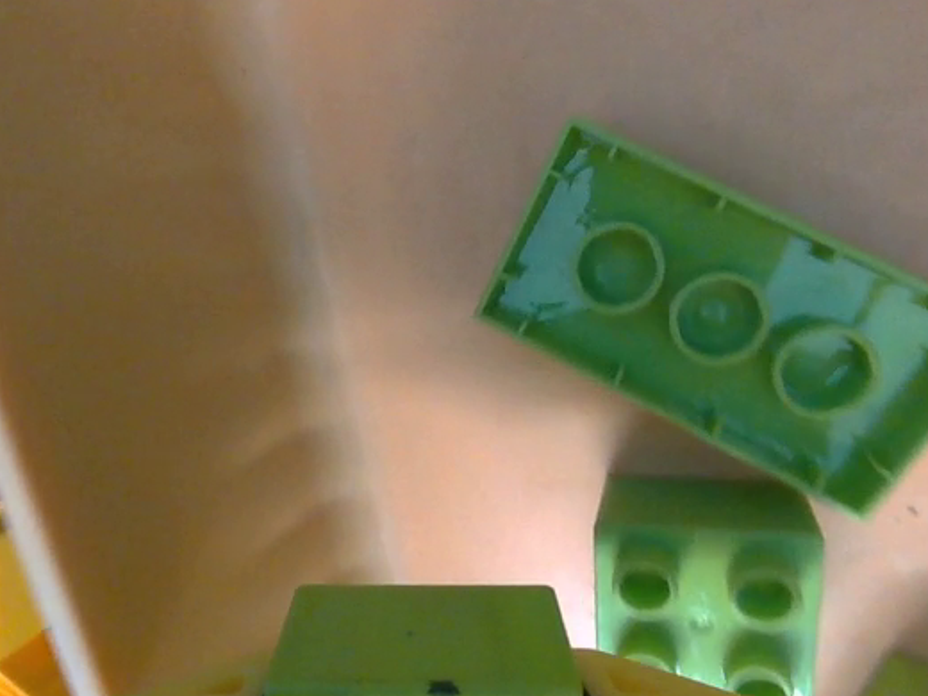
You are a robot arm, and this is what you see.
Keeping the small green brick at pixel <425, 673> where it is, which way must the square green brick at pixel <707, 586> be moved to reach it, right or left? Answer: Left
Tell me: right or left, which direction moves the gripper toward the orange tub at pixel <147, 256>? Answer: Left
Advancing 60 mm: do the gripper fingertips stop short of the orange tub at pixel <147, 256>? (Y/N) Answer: N
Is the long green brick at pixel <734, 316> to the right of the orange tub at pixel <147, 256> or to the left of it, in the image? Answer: Right
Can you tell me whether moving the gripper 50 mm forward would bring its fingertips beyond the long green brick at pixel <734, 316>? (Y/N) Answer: Y
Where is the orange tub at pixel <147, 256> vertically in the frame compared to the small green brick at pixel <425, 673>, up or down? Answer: Up
